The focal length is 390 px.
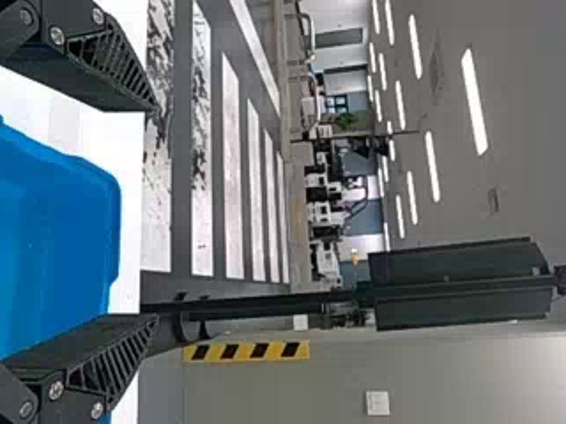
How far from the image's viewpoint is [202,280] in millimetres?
2877

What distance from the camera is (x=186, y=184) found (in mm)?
2730

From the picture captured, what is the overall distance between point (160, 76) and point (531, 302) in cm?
235.3

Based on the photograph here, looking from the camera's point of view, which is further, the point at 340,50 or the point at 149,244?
the point at 340,50

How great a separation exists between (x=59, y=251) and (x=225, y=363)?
7.027 ft

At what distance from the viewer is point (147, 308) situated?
68.43 inches

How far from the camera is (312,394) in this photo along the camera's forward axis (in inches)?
87.92

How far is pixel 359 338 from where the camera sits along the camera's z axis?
2.311 meters

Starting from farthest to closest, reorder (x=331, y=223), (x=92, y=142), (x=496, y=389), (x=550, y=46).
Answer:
1. (x=331, y=223)
2. (x=550, y=46)
3. (x=496, y=389)
4. (x=92, y=142)

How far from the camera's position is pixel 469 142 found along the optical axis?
4.370 m

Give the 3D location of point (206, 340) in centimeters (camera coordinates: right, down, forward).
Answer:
(-53.9, 90.1, 270.7)

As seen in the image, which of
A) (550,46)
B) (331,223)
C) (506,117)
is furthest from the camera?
(331,223)

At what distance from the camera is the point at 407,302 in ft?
5.294

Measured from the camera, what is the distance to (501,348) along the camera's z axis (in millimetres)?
2071

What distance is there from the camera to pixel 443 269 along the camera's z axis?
163.2cm

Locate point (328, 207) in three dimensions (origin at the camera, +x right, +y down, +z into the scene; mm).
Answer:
(846, -83, 7188)

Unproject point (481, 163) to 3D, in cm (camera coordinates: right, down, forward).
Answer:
(215.0, -52.6, 407.2)

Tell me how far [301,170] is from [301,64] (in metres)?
2.005

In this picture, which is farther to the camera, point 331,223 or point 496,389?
point 331,223

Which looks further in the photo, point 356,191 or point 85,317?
point 356,191

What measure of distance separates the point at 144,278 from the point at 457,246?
1.574m

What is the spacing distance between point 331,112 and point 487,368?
19.761 feet

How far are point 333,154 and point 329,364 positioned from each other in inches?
215.09
